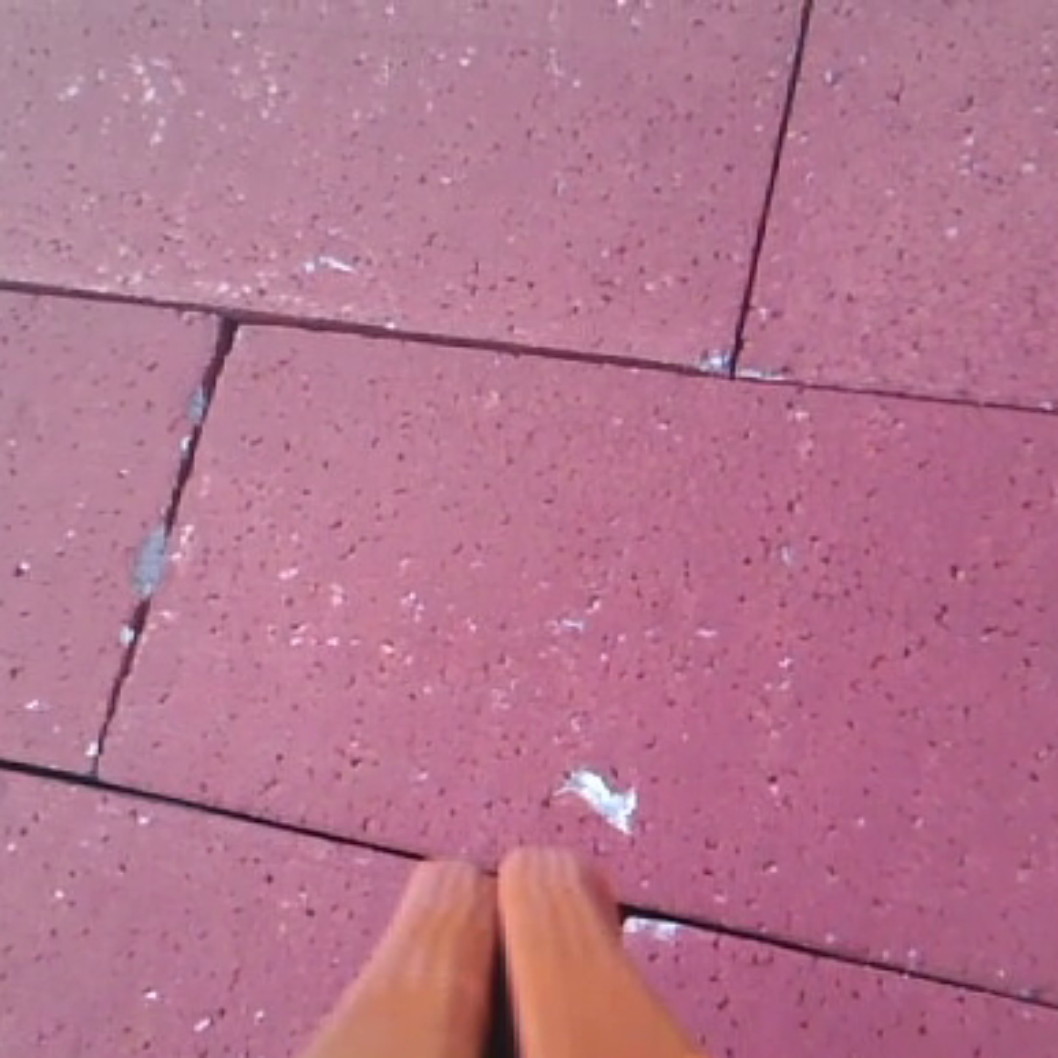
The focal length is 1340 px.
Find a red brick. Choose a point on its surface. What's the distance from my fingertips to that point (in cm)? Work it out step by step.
Where the fingertips would meet: pixel (505, 956), depth ≈ 12.0 cm
Red brick: pixel (906, 662), depth ≈ 27.7 cm
Forward = object depth − fingertip depth = 27.7 − 12.0 = 15.7 cm
Right of the fingertips ≈ 8.1 cm
Down from the fingertips ≈ -1.9 cm
Distance = √(forward² + right² + down²) = √(15.7² + 8.1² + (-1.9)²) = 17.8 cm
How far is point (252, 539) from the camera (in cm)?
32.0
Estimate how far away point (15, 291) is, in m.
0.36
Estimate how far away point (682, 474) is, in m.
0.30
